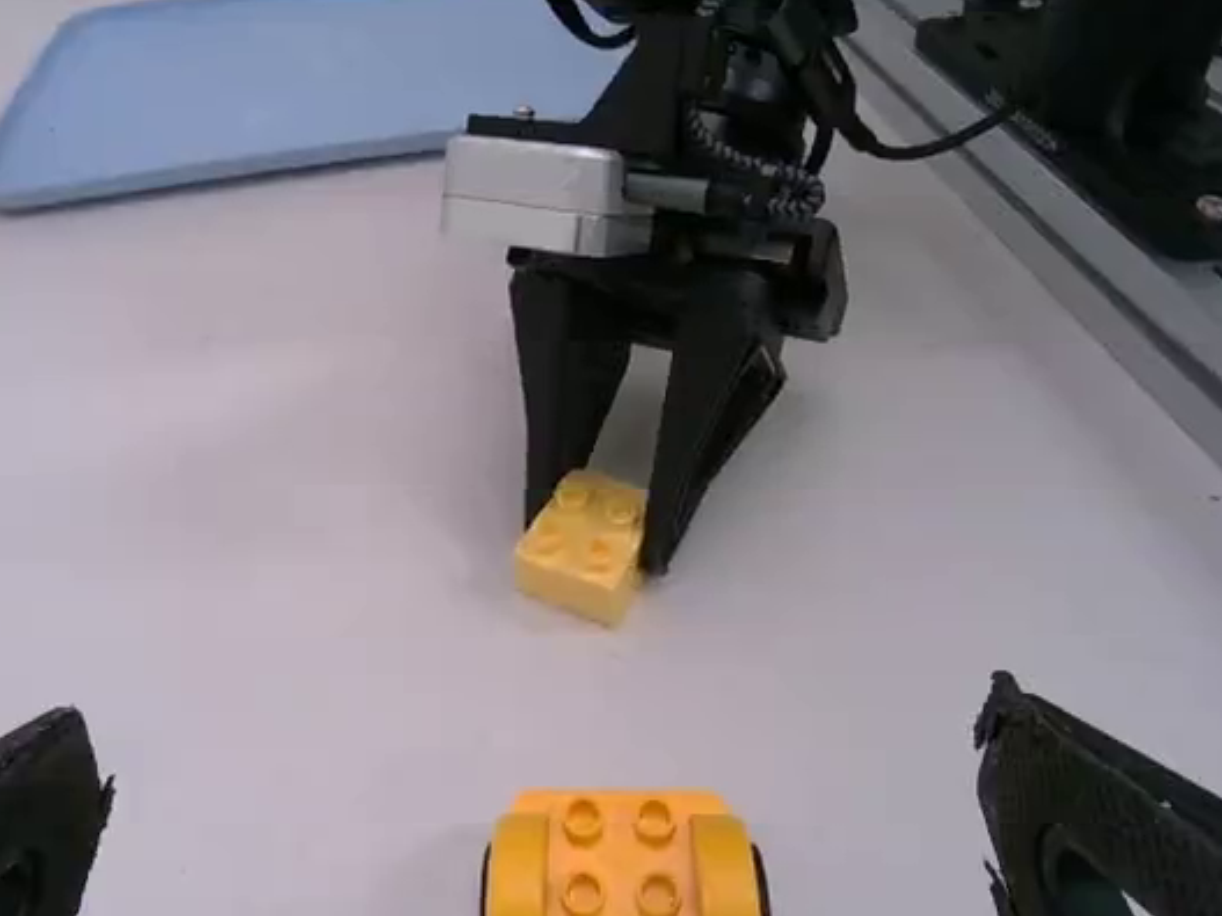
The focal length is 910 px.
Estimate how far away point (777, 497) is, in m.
0.296
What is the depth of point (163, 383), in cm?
35.6
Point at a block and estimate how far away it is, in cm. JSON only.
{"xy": [585, 548], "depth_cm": 26.0}
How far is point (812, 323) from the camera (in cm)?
26.6
